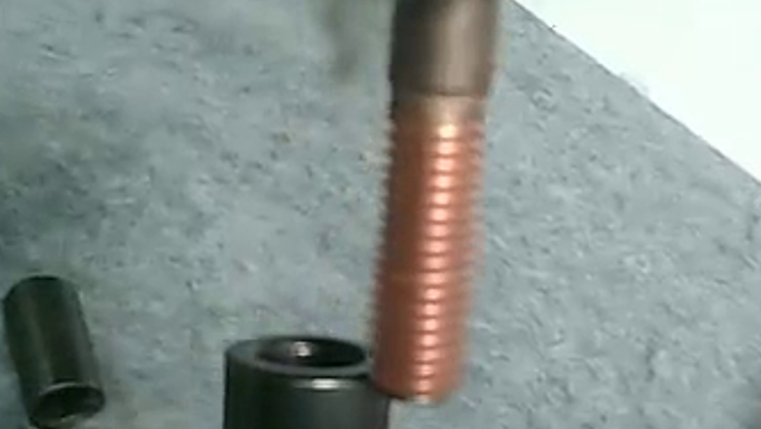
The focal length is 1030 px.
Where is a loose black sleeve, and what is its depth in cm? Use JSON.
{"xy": [49, 352], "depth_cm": 23.3}
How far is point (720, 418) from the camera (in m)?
0.328
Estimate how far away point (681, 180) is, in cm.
43.2
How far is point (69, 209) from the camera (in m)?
0.283
